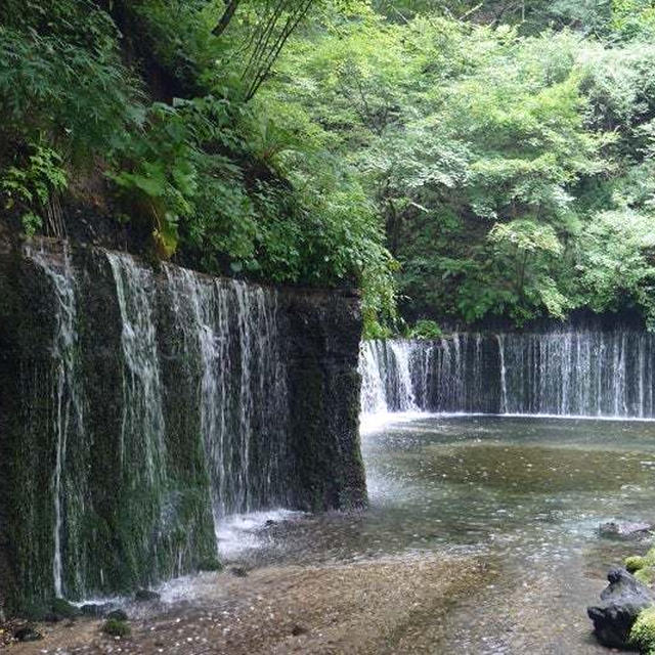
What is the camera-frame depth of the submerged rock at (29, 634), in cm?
483.2
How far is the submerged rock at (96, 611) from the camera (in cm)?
534.4
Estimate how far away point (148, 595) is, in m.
5.727
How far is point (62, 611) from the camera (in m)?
5.254
